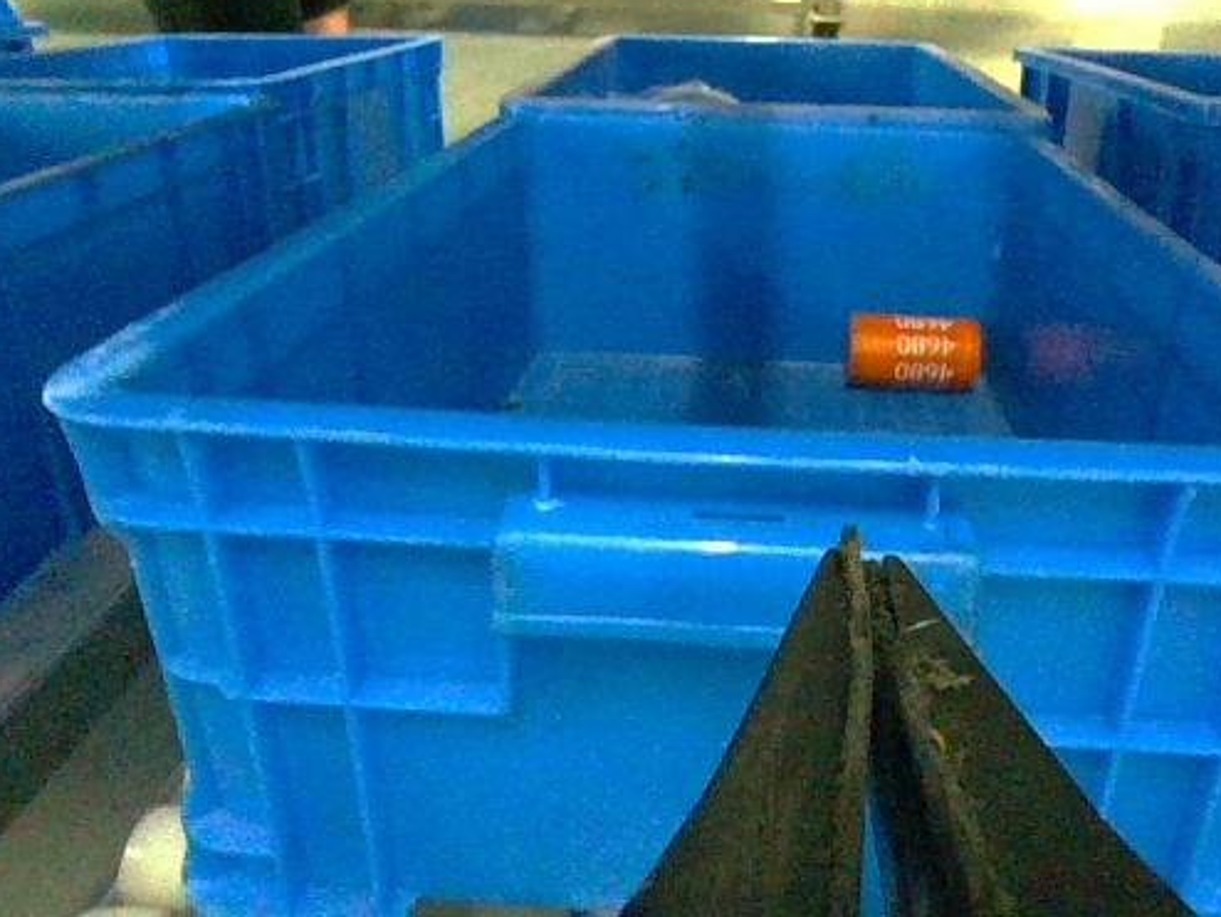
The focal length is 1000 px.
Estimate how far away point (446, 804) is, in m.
0.26
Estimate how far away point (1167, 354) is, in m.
0.35
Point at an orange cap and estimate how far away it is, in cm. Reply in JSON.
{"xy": [895, 349], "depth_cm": 58.8}
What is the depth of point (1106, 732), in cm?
23.7
